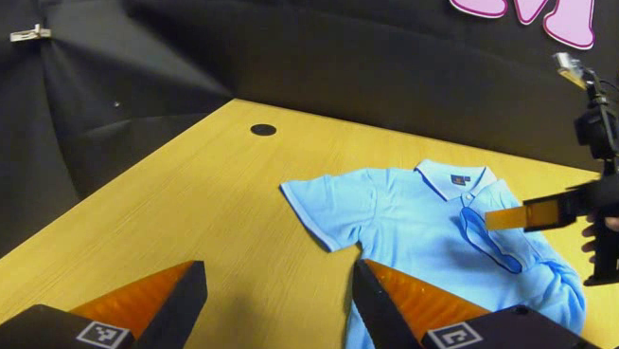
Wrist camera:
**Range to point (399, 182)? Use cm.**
Approximately 52.2cm

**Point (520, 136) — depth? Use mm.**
Approximately 573mm

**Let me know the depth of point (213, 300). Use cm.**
Approximately 28.5cm

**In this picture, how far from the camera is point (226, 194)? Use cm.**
Approximately 44.0cm

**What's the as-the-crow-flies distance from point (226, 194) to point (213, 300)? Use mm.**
Approximately 197mm

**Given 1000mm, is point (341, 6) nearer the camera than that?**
Yes

